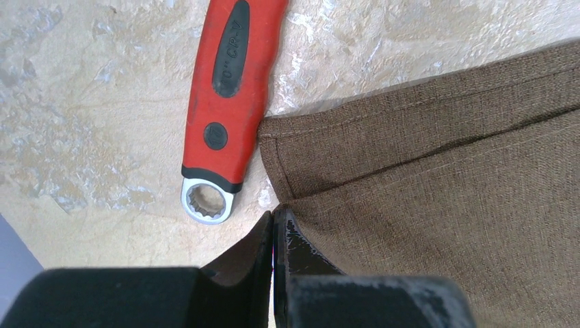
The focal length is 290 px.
The camera is separated from point (38, 117) by 16.8 cm.
From the lens, point (309, 226) is about 16.4 cm away.
Between point (180, 248) and point (59, 57), the one closer to the camera is point (59, 57).
The range from the camera to point (135, 40) is 14.4 cm.
